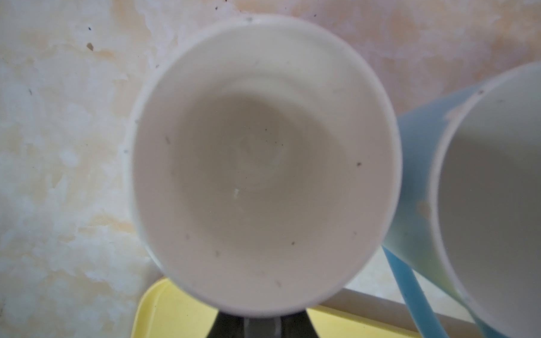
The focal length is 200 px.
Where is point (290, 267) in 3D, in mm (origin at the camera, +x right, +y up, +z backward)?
(7, -32, -71)

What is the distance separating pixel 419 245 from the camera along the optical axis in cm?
7.1

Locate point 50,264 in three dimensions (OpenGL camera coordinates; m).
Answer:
(-0.181, -0.074, -0.159)

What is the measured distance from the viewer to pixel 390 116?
0.060 meters

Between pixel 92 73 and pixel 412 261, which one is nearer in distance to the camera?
pixel 412 261

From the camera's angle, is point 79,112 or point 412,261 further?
point 79,112

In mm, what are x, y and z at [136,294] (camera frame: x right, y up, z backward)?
(-110, -95, -162)

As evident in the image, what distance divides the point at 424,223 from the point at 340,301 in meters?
0.131

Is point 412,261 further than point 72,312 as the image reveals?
No

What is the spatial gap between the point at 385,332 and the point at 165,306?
176mm

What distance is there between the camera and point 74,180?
6.22 inches

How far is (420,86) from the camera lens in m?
0.165

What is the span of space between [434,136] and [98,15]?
0.239 meters

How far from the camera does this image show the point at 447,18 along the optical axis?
165mm

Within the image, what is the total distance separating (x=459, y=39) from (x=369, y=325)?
8.72 inches

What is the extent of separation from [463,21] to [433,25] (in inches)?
0.97

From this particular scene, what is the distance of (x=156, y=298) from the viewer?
0.160 meters

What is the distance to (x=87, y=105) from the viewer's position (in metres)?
0.157

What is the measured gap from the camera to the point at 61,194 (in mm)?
158

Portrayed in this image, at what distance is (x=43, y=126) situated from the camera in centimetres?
15.6

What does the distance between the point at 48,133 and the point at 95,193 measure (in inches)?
2.37
